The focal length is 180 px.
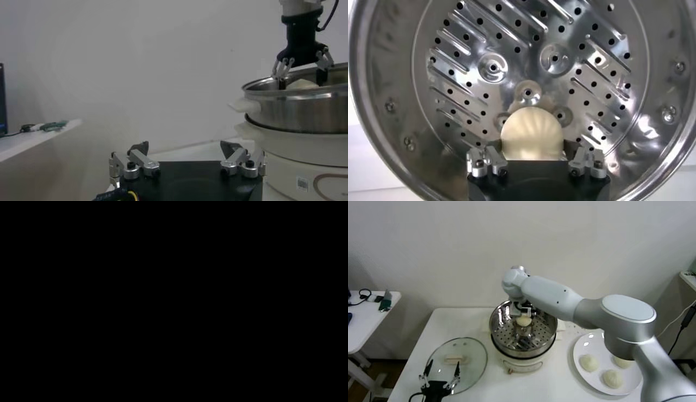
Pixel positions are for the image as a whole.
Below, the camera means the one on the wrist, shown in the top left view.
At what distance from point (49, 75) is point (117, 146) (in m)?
0.393

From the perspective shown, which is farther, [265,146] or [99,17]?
[99,17]

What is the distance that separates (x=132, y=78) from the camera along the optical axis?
69.8 cm

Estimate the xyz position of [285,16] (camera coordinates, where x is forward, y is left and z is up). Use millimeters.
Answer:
(368, -231, 180)

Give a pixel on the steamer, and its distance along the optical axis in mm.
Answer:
(296, 107), 289 mm

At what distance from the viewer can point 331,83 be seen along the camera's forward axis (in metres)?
0.451

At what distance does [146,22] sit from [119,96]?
298 millimetres

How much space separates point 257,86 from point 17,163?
1.029m

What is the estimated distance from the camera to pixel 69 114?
0.742m

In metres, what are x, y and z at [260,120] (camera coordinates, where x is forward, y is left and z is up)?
(0.356, -0.171, -0.032)

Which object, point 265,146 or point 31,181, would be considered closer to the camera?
point 265,146

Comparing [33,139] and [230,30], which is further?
[230,30]

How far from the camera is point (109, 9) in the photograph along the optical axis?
65.6cm

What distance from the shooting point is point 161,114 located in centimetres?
71.6

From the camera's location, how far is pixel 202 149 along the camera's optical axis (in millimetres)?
673

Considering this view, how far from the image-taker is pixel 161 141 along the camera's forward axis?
73.8 cm

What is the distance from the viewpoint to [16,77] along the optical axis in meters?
0.726

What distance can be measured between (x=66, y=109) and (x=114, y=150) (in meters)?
0.261
